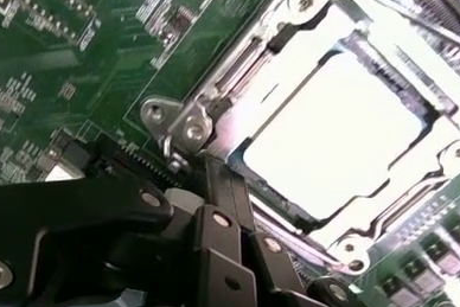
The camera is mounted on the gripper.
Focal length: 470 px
Prompt: depth from camera for the pale silver square cpu
Tell me briefly.
Response: Its depth is about 5.7 in.

Prompt: Find the true width of the pale silver square cpu. Tell me briefly.
Response: I'd put it at 1.7 in.

